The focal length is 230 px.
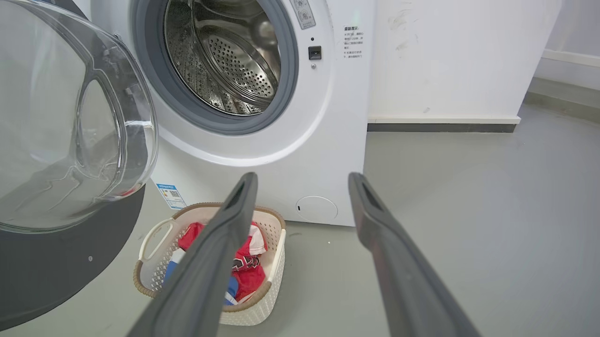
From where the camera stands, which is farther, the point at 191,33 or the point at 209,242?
the point at 191,33

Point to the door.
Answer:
(70,140)

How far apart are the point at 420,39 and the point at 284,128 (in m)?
0.695

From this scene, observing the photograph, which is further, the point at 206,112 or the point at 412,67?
the point at 412,67

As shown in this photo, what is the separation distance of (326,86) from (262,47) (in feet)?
1.480

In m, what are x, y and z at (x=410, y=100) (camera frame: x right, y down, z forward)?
(0.477, -0.276, 0.968)

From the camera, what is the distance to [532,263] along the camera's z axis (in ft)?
1.760

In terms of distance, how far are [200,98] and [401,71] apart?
2.483ft

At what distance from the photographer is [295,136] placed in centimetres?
51.3

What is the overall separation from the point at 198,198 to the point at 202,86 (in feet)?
1.181

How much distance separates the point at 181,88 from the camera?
0.557m

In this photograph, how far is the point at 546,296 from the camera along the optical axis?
1.556 feet

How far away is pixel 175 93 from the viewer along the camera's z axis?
0.534 meters

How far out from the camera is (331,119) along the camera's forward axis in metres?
0.454

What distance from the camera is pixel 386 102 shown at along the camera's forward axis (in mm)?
994

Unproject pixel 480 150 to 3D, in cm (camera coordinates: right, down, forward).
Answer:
(72.9, -6.3, 90.3)

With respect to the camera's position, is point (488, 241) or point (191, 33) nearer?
point (488, 241)

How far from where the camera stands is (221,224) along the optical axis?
3.24 inches
